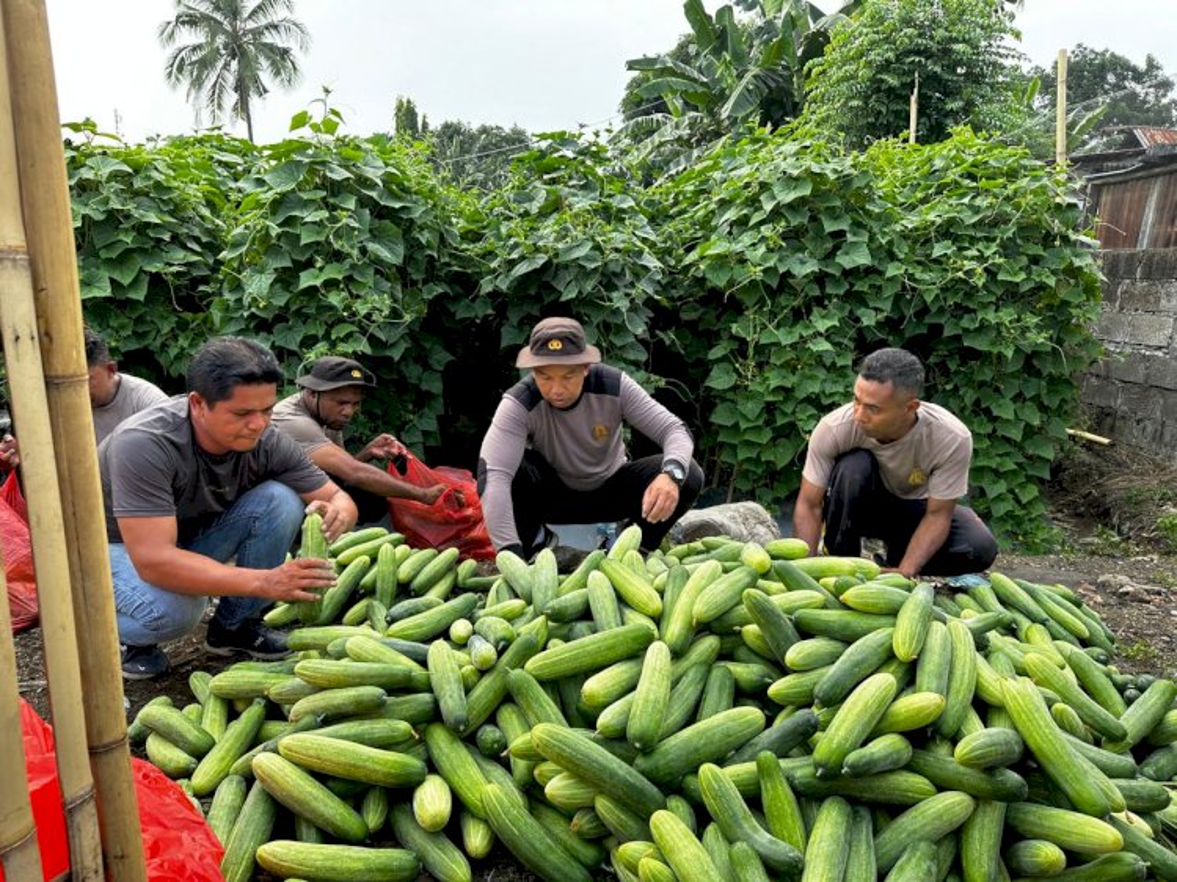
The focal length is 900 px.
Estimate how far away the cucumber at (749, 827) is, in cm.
236.7
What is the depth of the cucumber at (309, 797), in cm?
262.5
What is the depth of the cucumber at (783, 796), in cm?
243.0
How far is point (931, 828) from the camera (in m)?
2.379
